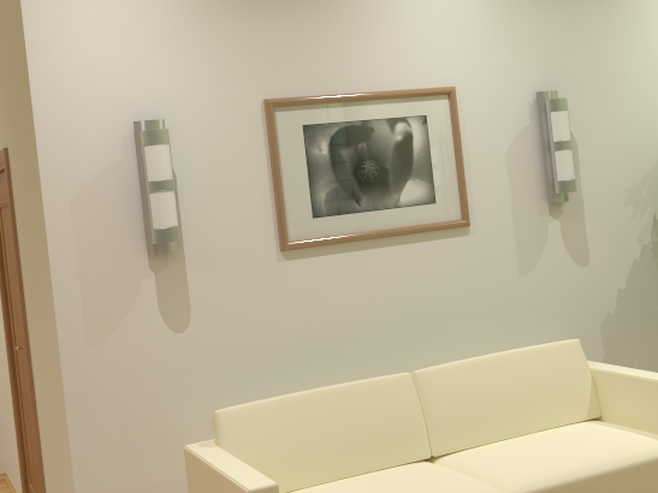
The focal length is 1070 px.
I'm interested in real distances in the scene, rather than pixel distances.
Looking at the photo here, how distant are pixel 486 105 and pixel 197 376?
6.40ft

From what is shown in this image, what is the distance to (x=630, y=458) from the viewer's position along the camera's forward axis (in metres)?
4.40

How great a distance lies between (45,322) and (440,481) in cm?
189

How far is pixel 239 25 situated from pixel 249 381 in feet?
5.27

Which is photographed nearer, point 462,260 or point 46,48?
point 46,48

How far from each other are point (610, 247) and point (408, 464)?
1747mm

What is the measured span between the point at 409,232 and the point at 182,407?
52.5 inches

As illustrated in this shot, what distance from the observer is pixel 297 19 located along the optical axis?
16.2 feet

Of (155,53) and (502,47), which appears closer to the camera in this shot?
(155,53)

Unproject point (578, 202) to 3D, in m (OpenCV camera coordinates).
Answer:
(1.31, -0.23, 5.53)

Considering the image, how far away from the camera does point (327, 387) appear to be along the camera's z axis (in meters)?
4.67

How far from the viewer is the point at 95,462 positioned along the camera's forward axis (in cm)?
461

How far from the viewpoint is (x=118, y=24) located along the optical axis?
4.62 m

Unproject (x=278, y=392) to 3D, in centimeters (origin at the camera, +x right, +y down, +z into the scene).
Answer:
(-23, 66, 491)

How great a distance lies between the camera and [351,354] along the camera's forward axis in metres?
5.05

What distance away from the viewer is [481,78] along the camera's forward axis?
530cm

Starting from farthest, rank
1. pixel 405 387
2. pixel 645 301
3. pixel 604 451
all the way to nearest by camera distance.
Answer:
pixel 645 301 → pixel 405 387 → pixel 604 451

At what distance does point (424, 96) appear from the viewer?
5178 millimetres

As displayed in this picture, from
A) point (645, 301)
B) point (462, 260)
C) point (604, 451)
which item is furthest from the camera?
point (645, 301)

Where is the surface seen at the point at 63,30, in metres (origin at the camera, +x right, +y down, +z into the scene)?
(-1.12, -0.91, 4.53)

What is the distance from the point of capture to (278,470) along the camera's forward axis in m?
4.48

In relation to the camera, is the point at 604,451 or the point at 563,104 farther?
the point at 563,104

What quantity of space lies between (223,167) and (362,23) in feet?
3.23
